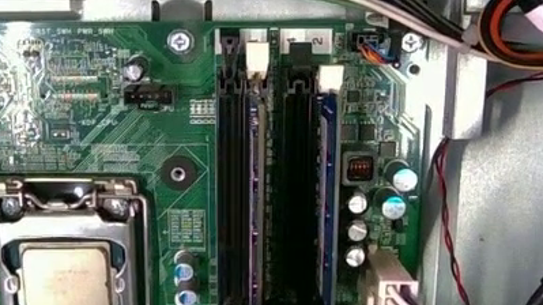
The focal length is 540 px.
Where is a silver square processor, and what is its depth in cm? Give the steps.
Position in the image: (66, 293)
Edges: (19, 289), (112, 287)
Size in the image = sqrt((112 - 19)^2 + (289 - 287)^2) = 93 px
Actual size: about 3.1 cm
Distance = focal length * actual size / size in the image = 540 * 3.1 / 93 = 18.0 cm
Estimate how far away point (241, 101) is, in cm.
16.2
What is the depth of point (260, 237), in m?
0.15
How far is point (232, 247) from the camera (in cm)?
15.3
